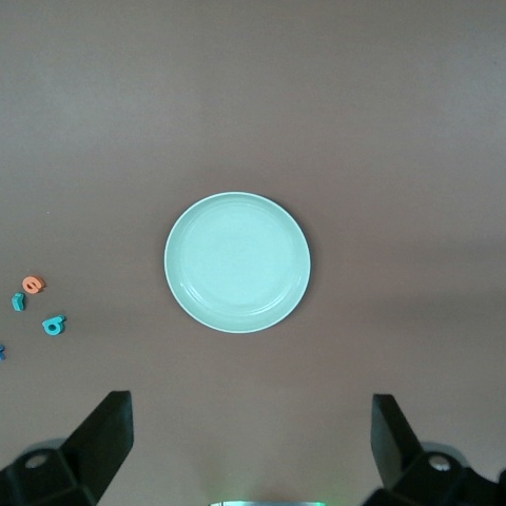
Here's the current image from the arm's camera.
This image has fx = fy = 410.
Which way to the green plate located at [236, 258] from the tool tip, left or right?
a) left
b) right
a)
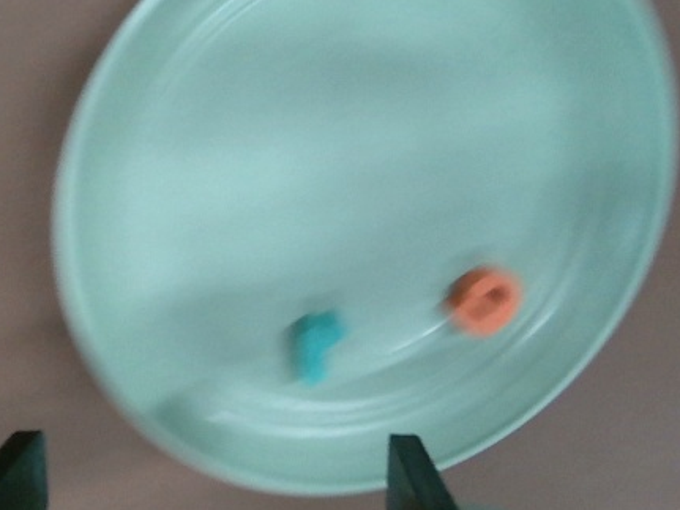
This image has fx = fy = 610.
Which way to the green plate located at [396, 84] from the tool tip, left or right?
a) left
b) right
b)
